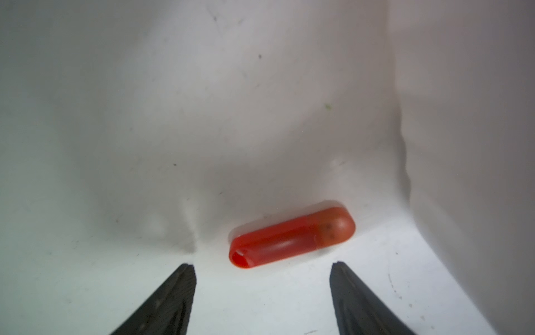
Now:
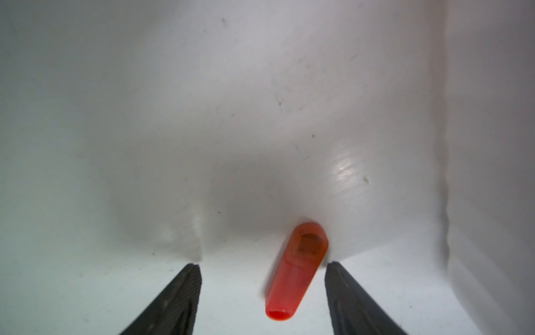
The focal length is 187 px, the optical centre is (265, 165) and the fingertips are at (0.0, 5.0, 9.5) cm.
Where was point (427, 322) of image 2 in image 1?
[416, 269]
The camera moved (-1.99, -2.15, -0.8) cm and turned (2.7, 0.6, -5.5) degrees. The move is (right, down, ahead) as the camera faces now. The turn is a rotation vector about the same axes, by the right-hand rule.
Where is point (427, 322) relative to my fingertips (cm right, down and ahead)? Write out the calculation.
Match in image 1: (416, 269)
Lens distortion: small, but non-square pixels can throw off triangulation
Depth by eye: about 11.5 cm
Right of the camera: about 10.0 cm
Down from the camera: about 9.0 cm
From the fingertips = (right, down, depth) - fingertips = (10.0, 9.0, 11.5) - (0.0, 5.0, 9.5) = (10.0, 4.0, 2.0) cm
Between the fingers? no
